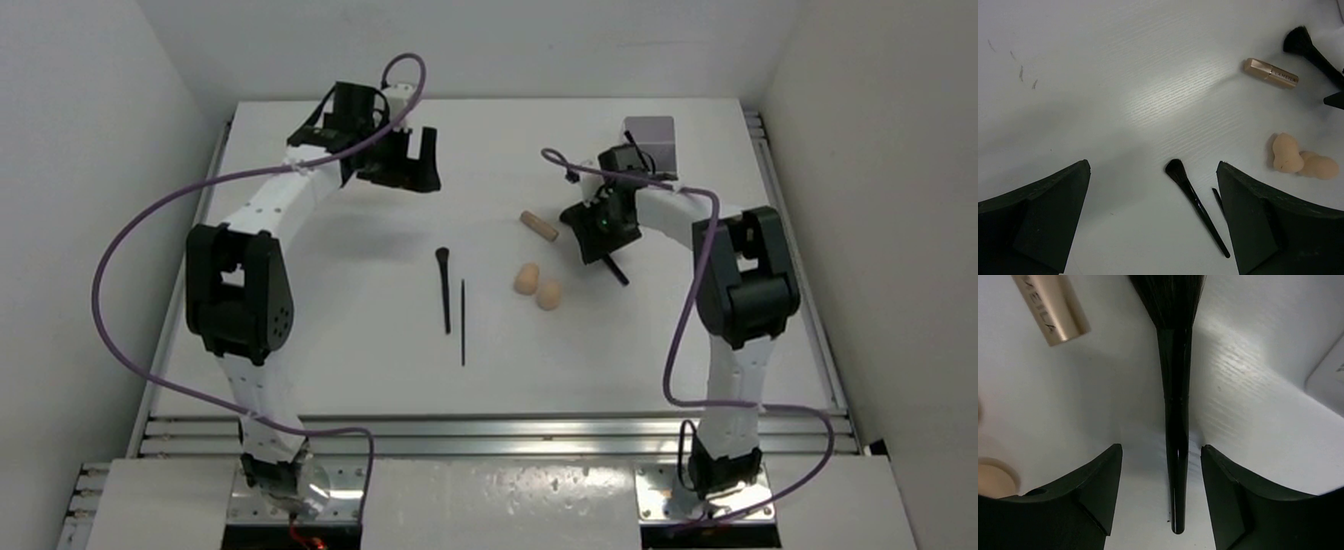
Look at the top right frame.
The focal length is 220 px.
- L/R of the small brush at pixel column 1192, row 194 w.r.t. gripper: right
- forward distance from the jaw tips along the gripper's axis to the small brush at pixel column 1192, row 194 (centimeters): 5
